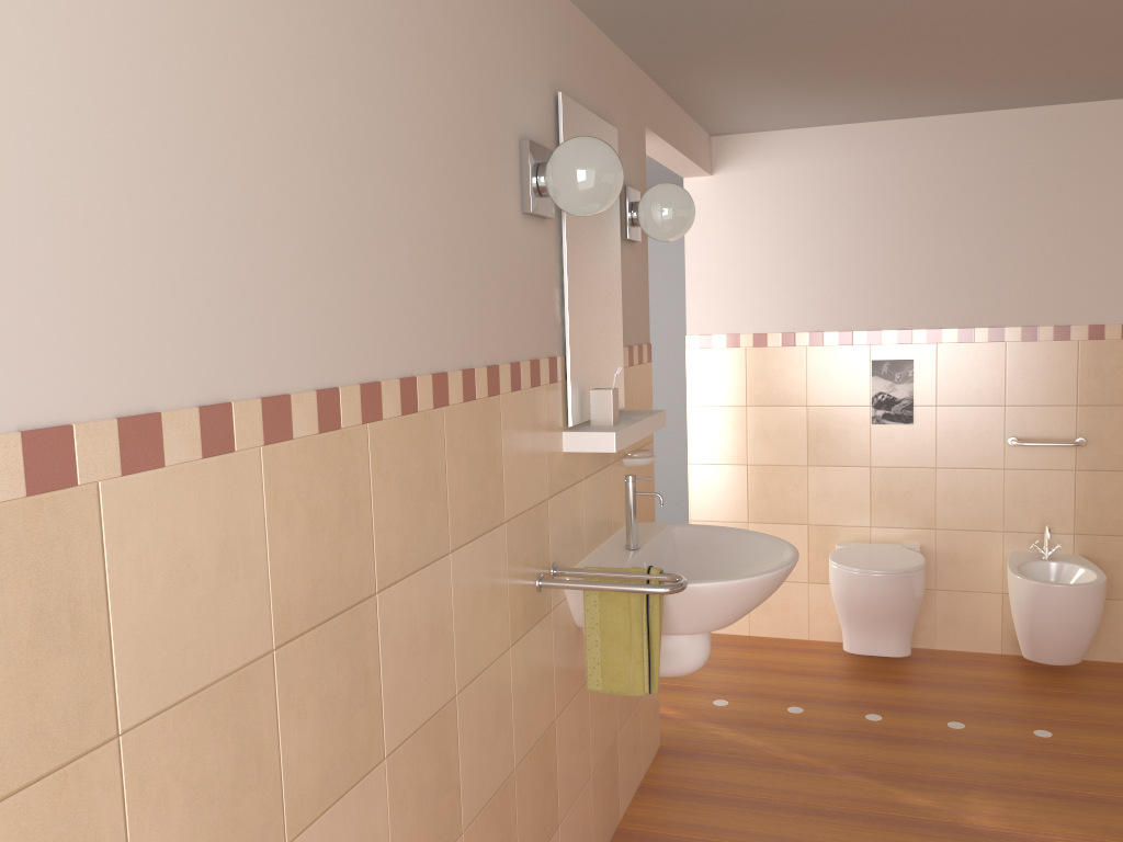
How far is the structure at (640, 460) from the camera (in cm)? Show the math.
Edges: (622, 461), (654, 457)
Physical size ≈ 9.8 cm
Apparent size = √((654 - 622)² + (461 - 457)²) = 32 px
Focal length ≈ 970 px
Distance from the camera = focal length × physical size / apparent size = 970 × 9.8 / 32 = 297.1 cm
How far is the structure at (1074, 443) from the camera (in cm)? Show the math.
Edges: (1007, 441), (1086, 442)
Physical size ≈ 32.3 cm
Apparent size = √((1086 - 1007)² + (442 - 441)²) = 79 px
Distance from the camera = focal length × physical size / apparent size = 970 × 32.3 / 79 = 396.6 cm
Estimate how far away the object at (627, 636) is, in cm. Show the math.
Edges: (622, 592), (622, 695)
Physical size ≈ 24.0 cm
Apparent size = 695 - 592 = 103 px
Distance from the camera = focal length × physical size / apparent size = 970 × 24.0 / 103 = 226.0 cm
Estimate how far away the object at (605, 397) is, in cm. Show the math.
Edges: (618, 367), (613, 426)
Physical size ≈ 15.0 cm
Apparent size = √((618 - 613)² + (426 - 367)²) = 59 px
Distance from the camera = focal length × physical size / apparent size = 970 × 15.0 / 59 = 246.6 cm
